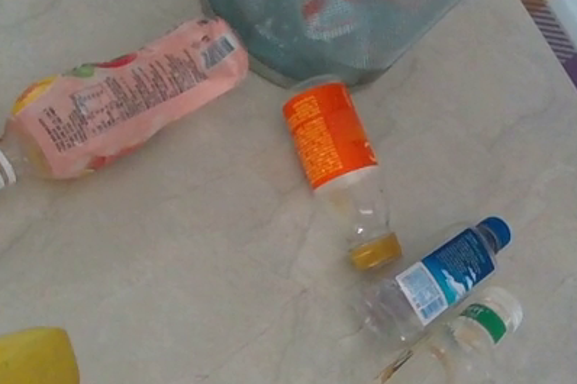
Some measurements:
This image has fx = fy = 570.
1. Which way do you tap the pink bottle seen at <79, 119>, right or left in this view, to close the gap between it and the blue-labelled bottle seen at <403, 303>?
right
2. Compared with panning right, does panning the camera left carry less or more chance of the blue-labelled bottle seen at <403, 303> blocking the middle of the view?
less
